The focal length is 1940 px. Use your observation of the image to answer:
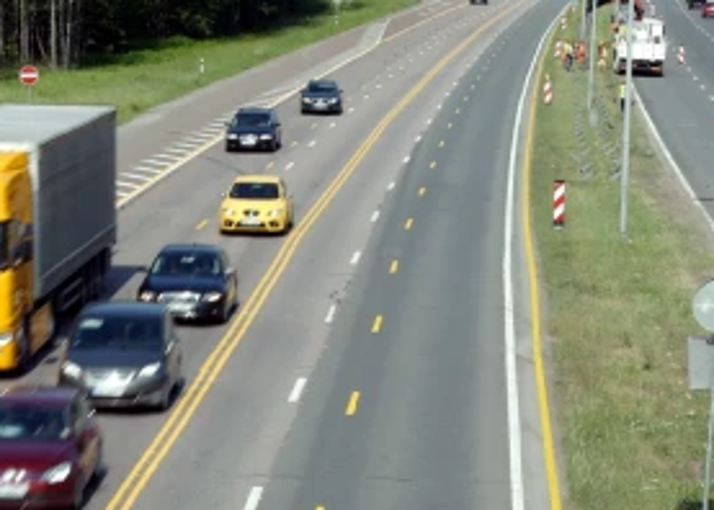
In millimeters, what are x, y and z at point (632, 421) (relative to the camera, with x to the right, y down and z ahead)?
(4184, 2519, 29354)

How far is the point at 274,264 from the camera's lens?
44555 millimetres

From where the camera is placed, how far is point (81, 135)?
3726cm

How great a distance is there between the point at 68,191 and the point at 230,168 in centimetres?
2532

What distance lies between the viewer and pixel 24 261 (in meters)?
32.5

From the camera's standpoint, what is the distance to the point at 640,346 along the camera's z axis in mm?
35026

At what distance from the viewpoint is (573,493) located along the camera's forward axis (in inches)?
1014

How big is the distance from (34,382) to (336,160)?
32784 mm

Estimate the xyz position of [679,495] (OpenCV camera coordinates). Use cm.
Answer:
(423, 316, 2536)

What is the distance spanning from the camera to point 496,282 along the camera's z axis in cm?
4262

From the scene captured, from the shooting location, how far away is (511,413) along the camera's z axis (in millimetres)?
30582

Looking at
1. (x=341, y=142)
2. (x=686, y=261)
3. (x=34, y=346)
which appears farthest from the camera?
(x=341, y=142)

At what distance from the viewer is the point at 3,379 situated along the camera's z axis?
32042 mm

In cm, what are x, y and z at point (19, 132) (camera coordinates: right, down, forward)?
(-603, -218, 3501)

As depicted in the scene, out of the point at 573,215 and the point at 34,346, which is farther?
the point at 573,215

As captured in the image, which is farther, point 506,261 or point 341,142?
point 341,142

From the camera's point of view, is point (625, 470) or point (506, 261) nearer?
point (625, 470)

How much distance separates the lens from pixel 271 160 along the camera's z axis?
209 ft

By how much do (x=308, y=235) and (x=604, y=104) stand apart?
32.3 metres

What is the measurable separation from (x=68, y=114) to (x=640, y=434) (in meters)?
15.1

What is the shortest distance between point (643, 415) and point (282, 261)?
54.3 feet

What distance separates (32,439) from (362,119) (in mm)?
53124

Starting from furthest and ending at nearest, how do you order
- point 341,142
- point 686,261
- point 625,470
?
point 341,142
point 686,261
point 625,470
